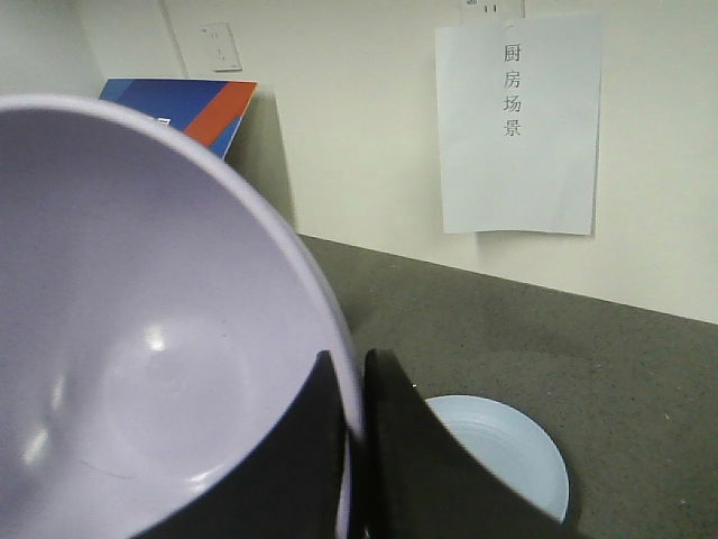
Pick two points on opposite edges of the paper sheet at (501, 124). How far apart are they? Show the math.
Actual span ≈ 20.7 cm
Opposite edges: (439, 124), (597, 124)
Span in the image = 597 - 439 = 158 px
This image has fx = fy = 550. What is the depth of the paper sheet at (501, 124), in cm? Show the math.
Depth = focal length × actual span / span in the image = 550 × 20.7 / 158 = 72.1 cm
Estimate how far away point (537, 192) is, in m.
0.813
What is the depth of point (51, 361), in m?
0.176
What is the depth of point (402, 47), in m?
0.849
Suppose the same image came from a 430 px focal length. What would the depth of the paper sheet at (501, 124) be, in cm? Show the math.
Depth = focal length × actual span / span in the image = 430 × 20.7 / 158 = 56.3 cm
